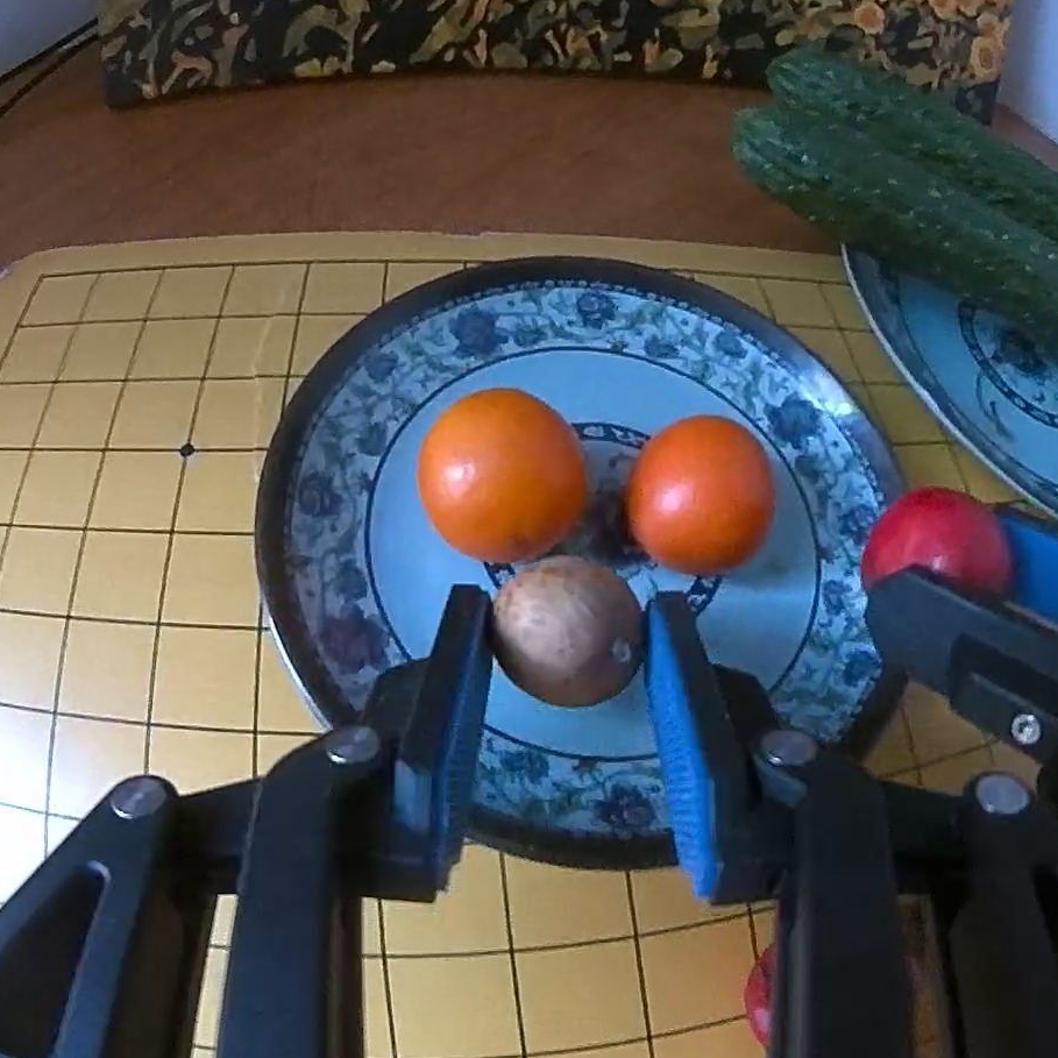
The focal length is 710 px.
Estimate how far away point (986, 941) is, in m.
0.046
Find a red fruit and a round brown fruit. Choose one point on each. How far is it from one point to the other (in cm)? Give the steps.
Red fruit: pixel (942, 532), depth: about 11.3 cm
Round brown fruit: pixel (567, 620), depth: about 10.7 cm
Gap in the image plane: about 6.8 cm
Depth gap = 11.3 - 10.7 = 0.6 cm
Distance = sqrt(gap in the image plane^2 + depth gap^2) = sqrt(6.8^2 + 0.6^2) = 6.8 cm
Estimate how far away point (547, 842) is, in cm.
10.6
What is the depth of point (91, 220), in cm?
20.6
